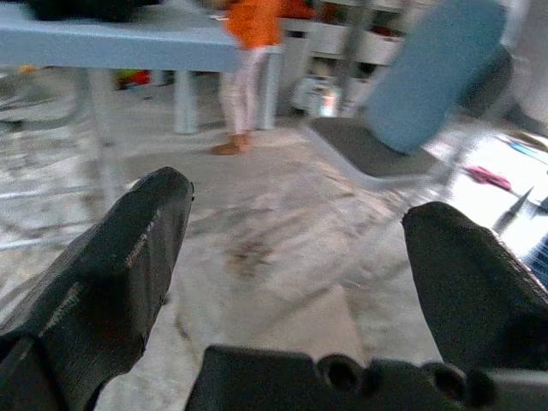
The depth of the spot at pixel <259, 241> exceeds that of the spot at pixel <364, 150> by nine inches.
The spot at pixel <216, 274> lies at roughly forty-one inches from the camera.
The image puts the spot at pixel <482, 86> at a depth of thirty-five inches.
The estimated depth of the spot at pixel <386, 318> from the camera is thirty-nine inches.
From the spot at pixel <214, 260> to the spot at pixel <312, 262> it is twelve inches.
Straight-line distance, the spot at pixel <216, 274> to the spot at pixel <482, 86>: thirty-five inches.
